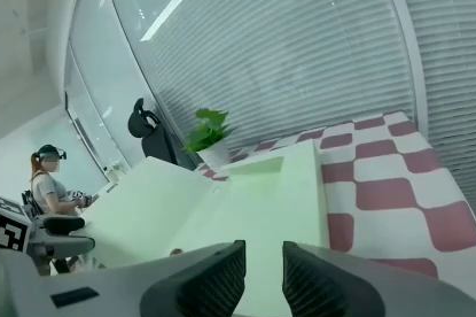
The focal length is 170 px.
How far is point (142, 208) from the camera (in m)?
0.33
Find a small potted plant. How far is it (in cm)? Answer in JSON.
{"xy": [208, 140], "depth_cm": 55.9}
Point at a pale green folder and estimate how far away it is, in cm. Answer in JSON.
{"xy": [162, 208], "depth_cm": 35.3}
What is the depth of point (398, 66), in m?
0.39
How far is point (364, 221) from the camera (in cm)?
20.4
